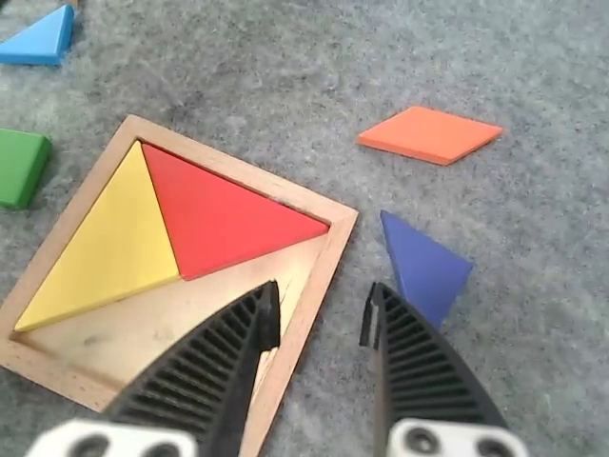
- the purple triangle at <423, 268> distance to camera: 19.8 cm
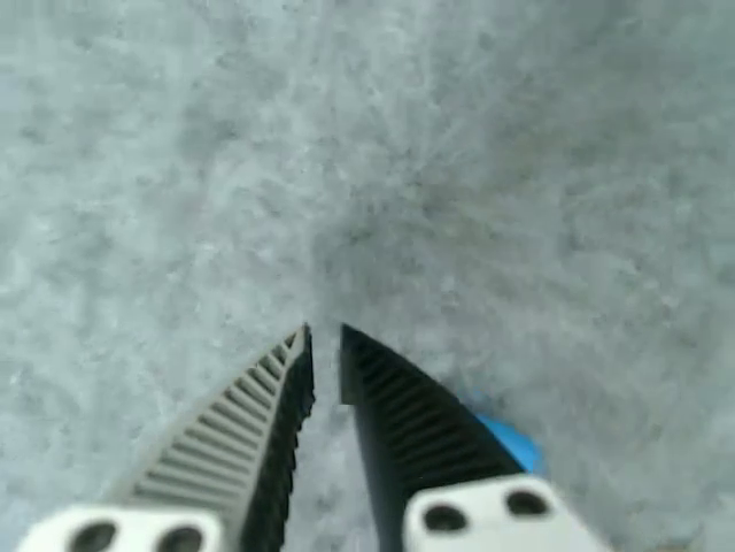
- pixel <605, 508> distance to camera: 15.6 cm
